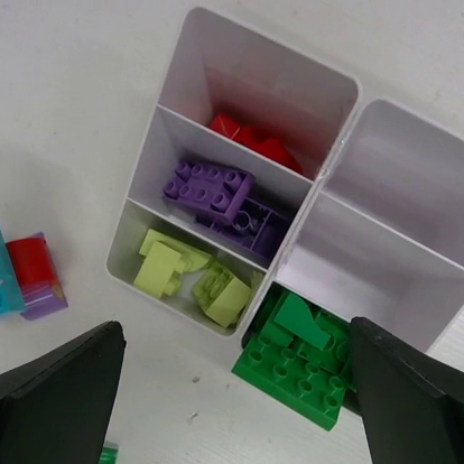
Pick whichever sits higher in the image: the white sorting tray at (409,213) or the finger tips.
the white sorting tray at (409,213)

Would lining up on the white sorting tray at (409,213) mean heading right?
yes

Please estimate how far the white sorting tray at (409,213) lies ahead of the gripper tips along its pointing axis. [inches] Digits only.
6.2

